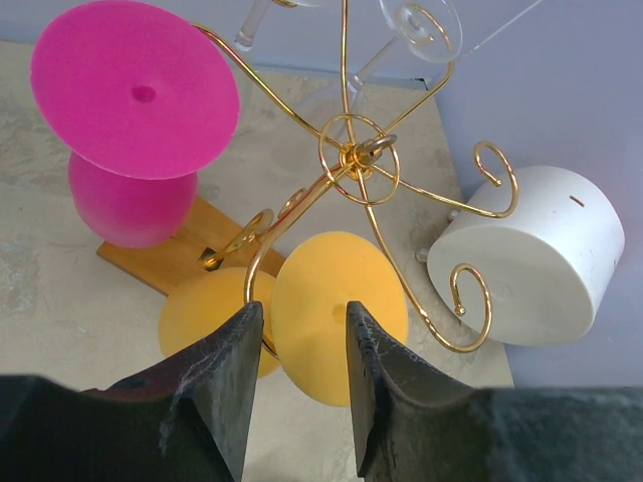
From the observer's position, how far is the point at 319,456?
51.4 centimetres

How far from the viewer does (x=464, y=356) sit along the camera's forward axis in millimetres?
699

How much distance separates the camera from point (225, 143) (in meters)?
0.170

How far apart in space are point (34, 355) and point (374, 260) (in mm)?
379

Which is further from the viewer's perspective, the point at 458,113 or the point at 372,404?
the point at 458,113

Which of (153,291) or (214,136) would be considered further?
(153,291)

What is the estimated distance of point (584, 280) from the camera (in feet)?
1.582

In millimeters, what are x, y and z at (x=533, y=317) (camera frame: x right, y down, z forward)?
(302, 107, 564)

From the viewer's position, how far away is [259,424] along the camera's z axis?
478 mm

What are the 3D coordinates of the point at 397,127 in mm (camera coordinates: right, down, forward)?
(134, -222, 737)

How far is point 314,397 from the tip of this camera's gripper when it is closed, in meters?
0.036

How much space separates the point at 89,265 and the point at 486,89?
0.734 m

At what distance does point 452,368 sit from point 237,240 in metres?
0.471

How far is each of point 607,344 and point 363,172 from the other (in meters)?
0.651

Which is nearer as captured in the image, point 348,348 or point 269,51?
point 348,348

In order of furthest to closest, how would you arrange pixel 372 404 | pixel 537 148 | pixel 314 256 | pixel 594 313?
1. pixel 537 148
2. pixel 594 313
3. pixel 314 256
4. pixel 372 404

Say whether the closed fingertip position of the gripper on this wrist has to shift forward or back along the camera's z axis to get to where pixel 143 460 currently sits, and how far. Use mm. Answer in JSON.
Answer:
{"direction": "back", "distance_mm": 94}

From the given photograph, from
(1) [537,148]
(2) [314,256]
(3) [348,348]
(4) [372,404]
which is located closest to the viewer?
(4) [372,404]

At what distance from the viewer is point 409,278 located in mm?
671

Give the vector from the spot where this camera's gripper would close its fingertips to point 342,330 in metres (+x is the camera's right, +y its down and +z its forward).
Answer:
(0.015, 0.012, 0.020)

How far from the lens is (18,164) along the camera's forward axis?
404 mm

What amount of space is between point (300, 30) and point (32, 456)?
0.629m

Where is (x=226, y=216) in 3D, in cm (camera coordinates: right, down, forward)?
(-12.6, -3.5, 49.2)

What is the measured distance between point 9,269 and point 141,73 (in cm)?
34.0

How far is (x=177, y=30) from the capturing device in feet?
0.536

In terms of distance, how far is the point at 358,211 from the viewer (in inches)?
25.08

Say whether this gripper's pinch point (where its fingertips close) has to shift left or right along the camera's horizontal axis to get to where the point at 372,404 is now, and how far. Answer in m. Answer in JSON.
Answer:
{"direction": "right", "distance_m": 0.017}
